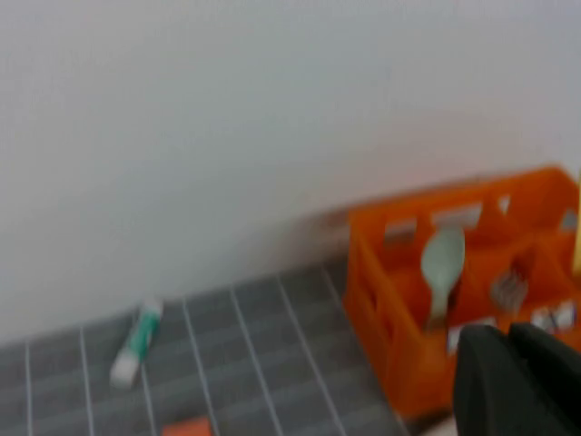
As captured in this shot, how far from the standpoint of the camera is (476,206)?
53.3 cm

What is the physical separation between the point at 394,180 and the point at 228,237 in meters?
0.168

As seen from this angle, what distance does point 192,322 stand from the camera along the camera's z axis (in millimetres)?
543

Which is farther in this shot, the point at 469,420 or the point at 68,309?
the point at 68,309

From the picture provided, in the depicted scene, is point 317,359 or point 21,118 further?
point 317,359

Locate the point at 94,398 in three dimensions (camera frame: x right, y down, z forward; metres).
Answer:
(-0.170, 0.152, 0.488)

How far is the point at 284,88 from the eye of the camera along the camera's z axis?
1.355ft

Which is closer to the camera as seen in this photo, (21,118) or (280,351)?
(21,118)

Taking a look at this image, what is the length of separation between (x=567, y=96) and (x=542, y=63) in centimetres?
6.3

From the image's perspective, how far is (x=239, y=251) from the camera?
53.0 centimetres

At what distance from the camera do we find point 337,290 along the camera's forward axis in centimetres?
56.5

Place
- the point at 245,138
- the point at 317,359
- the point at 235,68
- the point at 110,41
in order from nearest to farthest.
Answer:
the point at 110,41
the point at 235,68
the point at 245,138
the point at 317,359

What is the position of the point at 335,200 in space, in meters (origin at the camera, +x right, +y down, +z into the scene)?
(0.046, -0.025, 0.521)

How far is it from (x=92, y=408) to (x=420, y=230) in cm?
32.7

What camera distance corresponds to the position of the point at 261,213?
50.1cm

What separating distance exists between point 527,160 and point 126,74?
41.1 cm

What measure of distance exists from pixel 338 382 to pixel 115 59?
1.059ft

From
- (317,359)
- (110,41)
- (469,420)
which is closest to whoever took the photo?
(469,420)

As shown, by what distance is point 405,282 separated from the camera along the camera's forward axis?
0.449 m

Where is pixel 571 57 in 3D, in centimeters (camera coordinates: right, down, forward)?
(25.0, -14.8, 48.5)

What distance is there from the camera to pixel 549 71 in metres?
0.488

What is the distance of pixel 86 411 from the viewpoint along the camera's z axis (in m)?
0.480

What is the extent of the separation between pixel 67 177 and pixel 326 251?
27.0 cm
